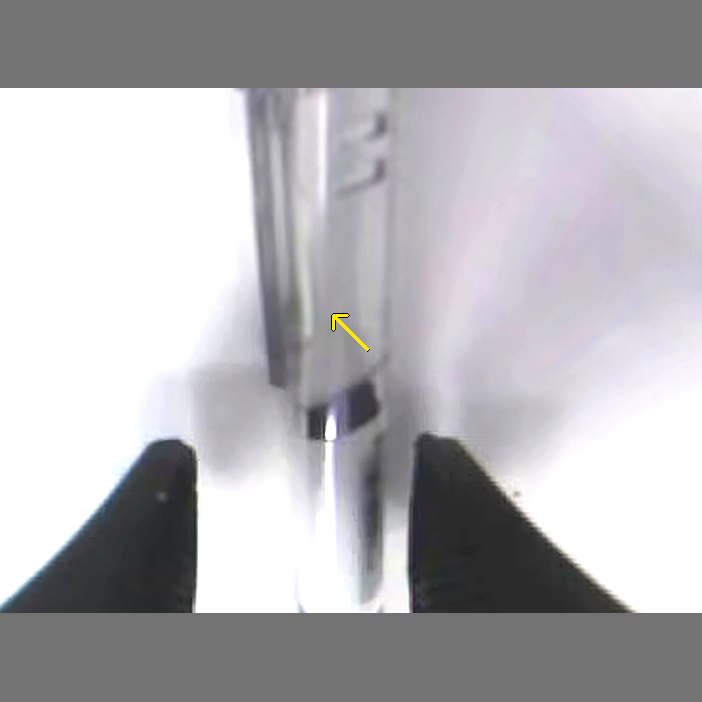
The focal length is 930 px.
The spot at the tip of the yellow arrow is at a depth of 104mm.
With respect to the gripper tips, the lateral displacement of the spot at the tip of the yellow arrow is 3mm to the right.
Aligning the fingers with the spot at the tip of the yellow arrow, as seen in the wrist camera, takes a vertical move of 30mm up.
